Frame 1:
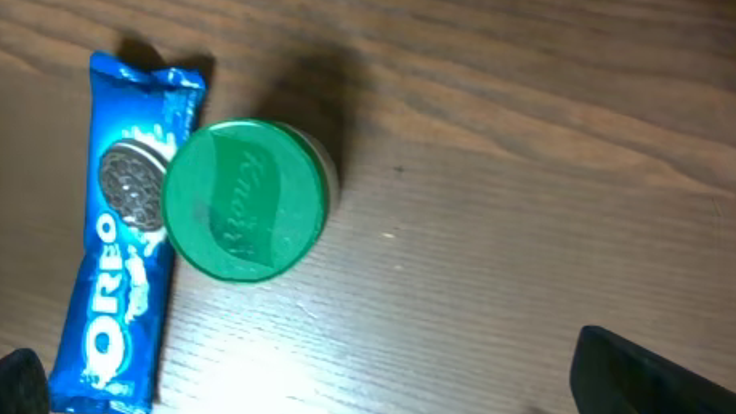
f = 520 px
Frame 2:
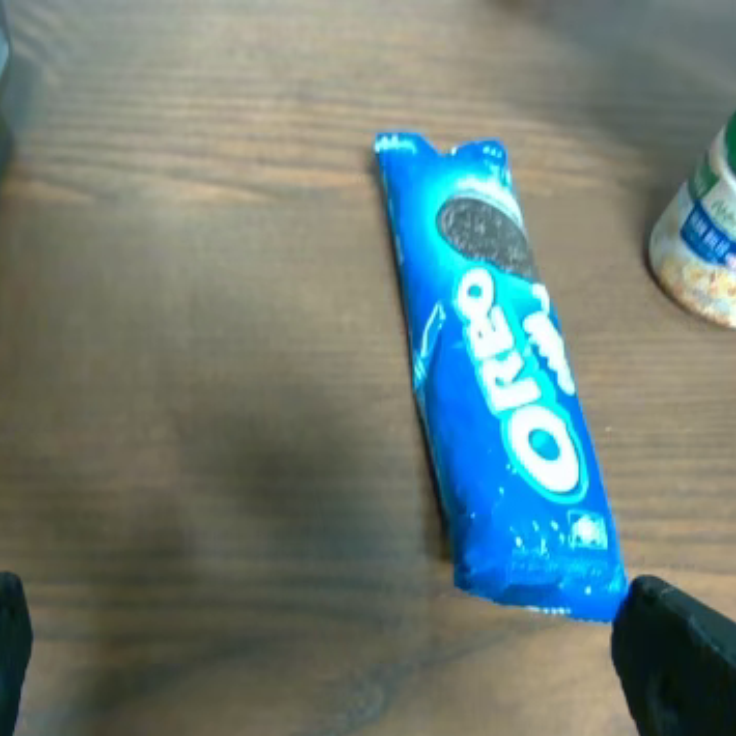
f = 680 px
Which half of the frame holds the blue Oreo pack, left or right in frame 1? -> left
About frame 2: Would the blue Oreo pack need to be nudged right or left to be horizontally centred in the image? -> left
